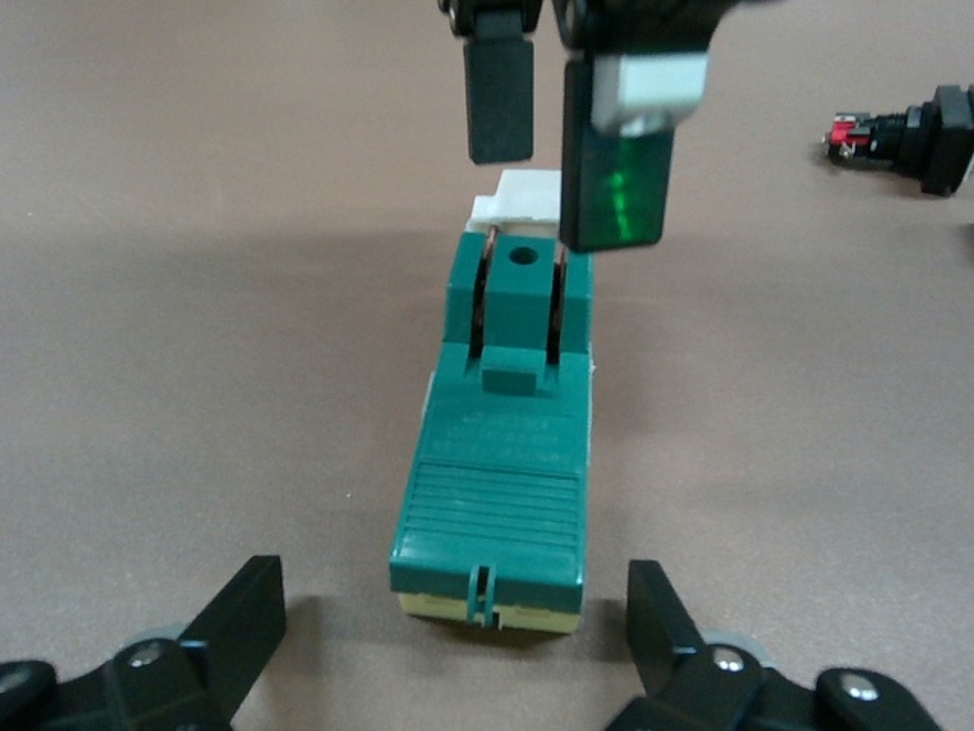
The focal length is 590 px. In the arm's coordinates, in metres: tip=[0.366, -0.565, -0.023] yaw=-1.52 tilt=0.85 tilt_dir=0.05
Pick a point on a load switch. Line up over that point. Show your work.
Load switch: pixel (496, 440)
Going straight down, the gripper lands at: (454, 595)
Offset right in the image ≈ 0.012 m
Offset up in the image ≈ 0.023 m
Image right, in the arm's axes = (cos(yaw), sin(yaw)) = (cos(-1.52), sin(-1.52)) = (0.051, -0.999)
Image up, in the arm's axes = (-sin(yaw), cos(yaw)) = (0.999, 0.051)
Move = offset right × image right + offset up × image up = 0.012 × (0.051, -0.999) + 0.023 × (0.999, 0.051) = (0.024, -0.011) m
Target = tip + move = (0.366, -0.565) + (0.024, -0.011) = (0.390, -0.576) m
Distance to move = √(0.024² + (-0.011)²) = 0.026 m
Already lined up (within 0.02 m)? 0.026 ≥ 0.02, so no
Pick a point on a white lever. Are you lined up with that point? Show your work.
White lever: pixel (524, 200)
Going straight down, the gripper lands at: (454, 595)
Offset right in the image ≈ 0.022 m
Offset up in the image ≈ 0.105 m
Image right, in the arm's axes = (cos(yaw), sin(yaw)) = (cos(-1.52), sin(-1.52)) = (0.051, -0.999)
Image up, in the arm's axes = (-sin(yaw), cos(yaw)) = (0.999, 0.051)
Move = offset right × image right + offset up × image up = 0.022 × (0.051, -0.999) + 0.105 × (0.999, 0.051) = (0.106, -0.017) m
Target = tip + move = (0.366, -0.565) + (0.106, -0.017) = (0.472, -0.582) m
Distance to move = √(0.106² + (-0.017)²) = 0.107 m
Lined up (within 0.02 m)? 0.107 ≥ 0.02, so no
